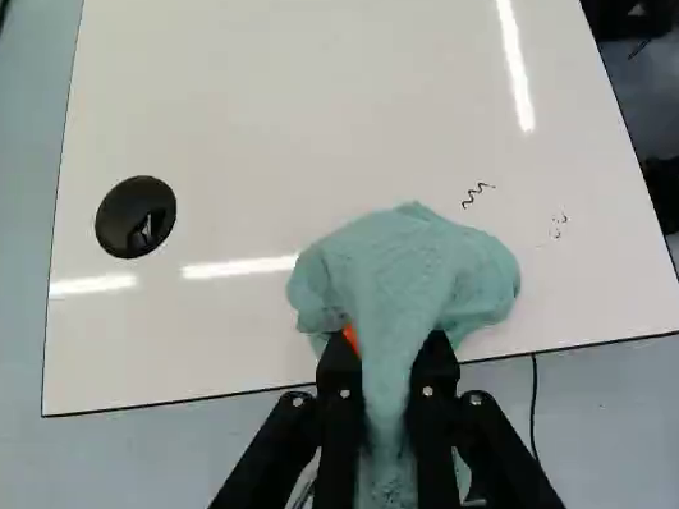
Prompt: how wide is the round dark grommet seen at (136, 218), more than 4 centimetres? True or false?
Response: true

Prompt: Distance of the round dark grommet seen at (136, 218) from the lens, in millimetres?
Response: 298 millimetres.

